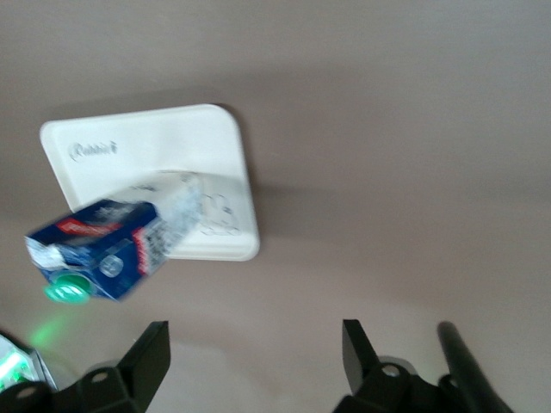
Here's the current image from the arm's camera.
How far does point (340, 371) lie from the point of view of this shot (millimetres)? It's about 555 mm away.
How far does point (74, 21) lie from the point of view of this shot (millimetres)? It's about 396 mm away.
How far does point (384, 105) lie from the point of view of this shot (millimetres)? It's about 352 mm away.
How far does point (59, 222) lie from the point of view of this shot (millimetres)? It's about 310 mm away.
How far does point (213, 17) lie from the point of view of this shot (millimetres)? It's about 355 mm away.
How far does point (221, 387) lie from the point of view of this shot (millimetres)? It's about 667 mm away.
